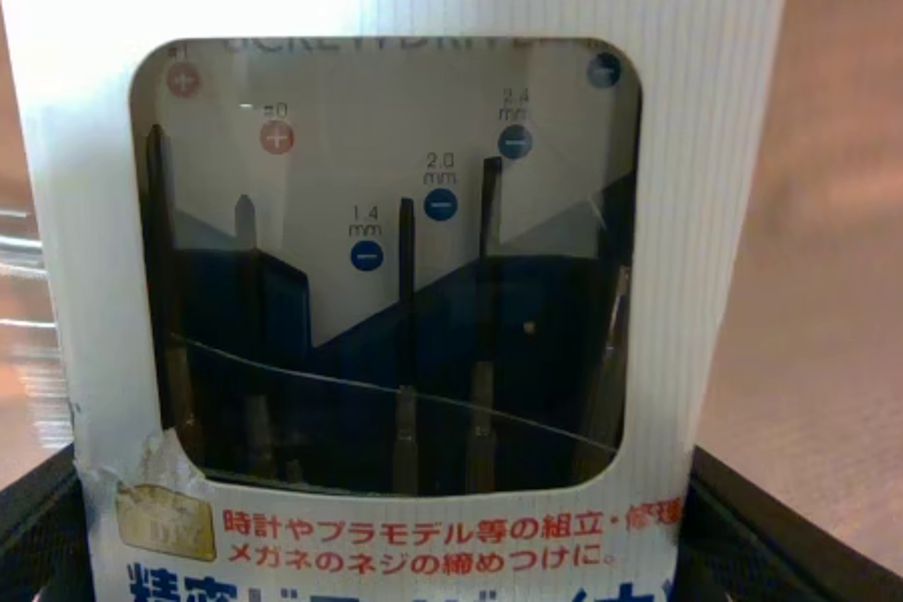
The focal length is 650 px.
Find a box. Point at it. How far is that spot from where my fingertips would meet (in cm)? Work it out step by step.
Where the fingertips would meet: at (372, 477), depth ~ 9.5 cm
Box: at (394, 91), depth ~ 6.5 cm
Forward = object depth - fingertip depth = 6.5 - 9.5 = -3.0 cm
Right of the fingertips ~ 0.2 cm
Down from the fingertips ~ -5.0 cm
Total distance = sqrt(forward**2 + right**2 + down**2) = sqrt((-3.0)**2 + 0.2**2 + (-5.0)**2) = 5.8 cm
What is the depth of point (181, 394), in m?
0.072
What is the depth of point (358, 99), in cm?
6.6
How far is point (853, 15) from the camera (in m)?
0.221
